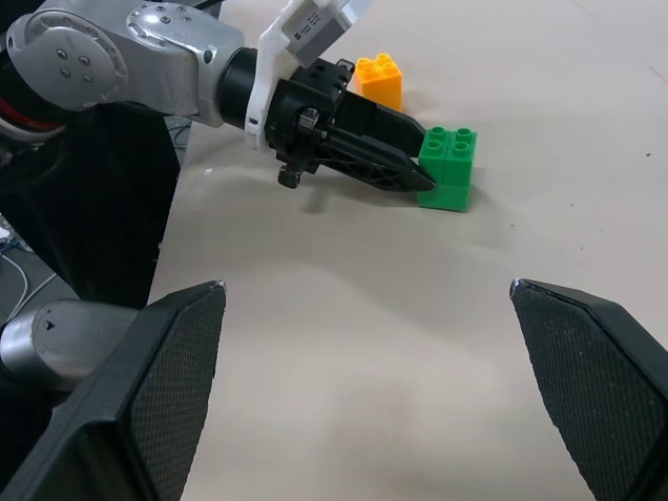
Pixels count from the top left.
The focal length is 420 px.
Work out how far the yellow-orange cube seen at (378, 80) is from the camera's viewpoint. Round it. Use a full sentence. The distance from the camera to the yellow-orange cube seen at (378, 80) is 29cm.
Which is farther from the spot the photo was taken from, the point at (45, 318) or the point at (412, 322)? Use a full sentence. Of the point at (45, 318) and the point at (412, 322), the one sitting further away is the point at (45, 318).
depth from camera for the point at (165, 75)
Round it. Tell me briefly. From the lens, the point at (165, 75) is about 23cm away.
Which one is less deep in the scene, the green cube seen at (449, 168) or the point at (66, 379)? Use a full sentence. Comparing how far the green cube seen at (449, 168) and the point at (66, 379) are from the camera, the nearer is the green cube seen at (449, 168).
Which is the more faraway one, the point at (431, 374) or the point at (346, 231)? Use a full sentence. When the point at (431, 374) and the point at (346, 231) are compared by camera distance, the farther is the point at (346, 231).
